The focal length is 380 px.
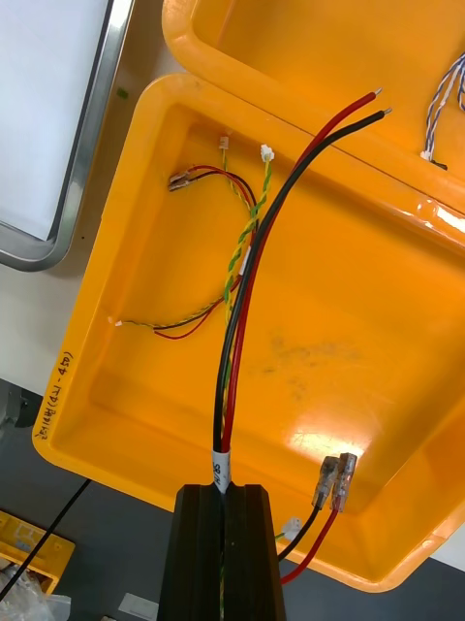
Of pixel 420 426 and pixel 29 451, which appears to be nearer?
pixel 420 426

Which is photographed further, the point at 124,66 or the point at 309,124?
the point at 124,66

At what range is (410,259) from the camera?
290mm

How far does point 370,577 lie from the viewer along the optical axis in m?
0.338

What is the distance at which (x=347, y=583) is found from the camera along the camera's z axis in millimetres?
343

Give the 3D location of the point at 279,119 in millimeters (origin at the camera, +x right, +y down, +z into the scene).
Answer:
(30, -102, 205)

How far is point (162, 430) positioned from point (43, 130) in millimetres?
276

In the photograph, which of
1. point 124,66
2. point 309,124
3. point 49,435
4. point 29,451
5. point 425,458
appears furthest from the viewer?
point 29,451

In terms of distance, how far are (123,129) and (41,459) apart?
1.371m

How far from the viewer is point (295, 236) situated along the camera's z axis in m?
0.292

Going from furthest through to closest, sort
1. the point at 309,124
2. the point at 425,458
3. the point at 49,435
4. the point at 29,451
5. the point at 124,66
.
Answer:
1. the point at 29,451
2. the point at 425,458
3. the point at 49,435
4. the point at 124,66
5. the point at 309,124

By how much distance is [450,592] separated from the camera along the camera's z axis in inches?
58.97

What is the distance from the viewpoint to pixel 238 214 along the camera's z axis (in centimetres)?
28.9

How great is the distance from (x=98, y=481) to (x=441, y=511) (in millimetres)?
282

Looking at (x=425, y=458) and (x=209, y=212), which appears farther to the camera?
(x=425, y=458)

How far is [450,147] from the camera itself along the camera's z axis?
258mm

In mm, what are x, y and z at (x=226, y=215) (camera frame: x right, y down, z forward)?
(1, -71, 290)

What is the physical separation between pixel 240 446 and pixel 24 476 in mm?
1330

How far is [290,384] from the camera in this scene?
342 mm

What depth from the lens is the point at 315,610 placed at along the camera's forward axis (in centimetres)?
161.2

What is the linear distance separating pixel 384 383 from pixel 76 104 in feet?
1.081

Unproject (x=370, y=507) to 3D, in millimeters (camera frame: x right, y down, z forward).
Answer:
(148, 200, 383)

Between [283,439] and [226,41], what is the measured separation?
326mm
